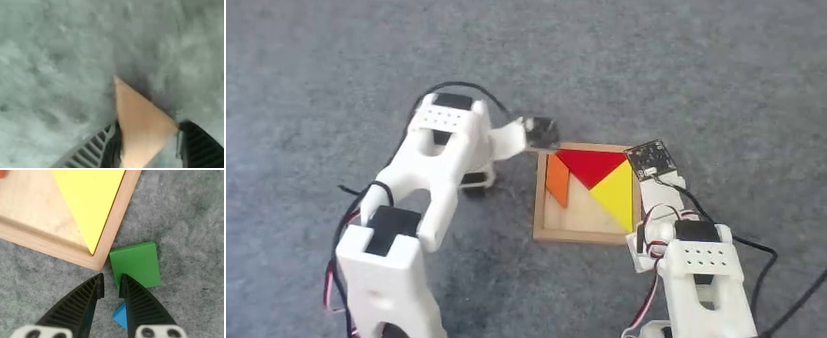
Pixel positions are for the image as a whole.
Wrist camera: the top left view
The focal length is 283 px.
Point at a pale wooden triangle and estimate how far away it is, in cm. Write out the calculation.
Position in the image: (135, 108)
Edges: (121, 130), (177, 126)
Size in pixels = sqrt((177 - 121)^2 + (130 - 126)^2) = 56 px
Physical size: about 2.4 cm
Distance = focal length * physical size / size in pixels = 283 * 2.4 / 56 = 12.1 cm
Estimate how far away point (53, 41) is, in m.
0.106
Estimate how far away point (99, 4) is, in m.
0.100
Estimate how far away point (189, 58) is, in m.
0.110
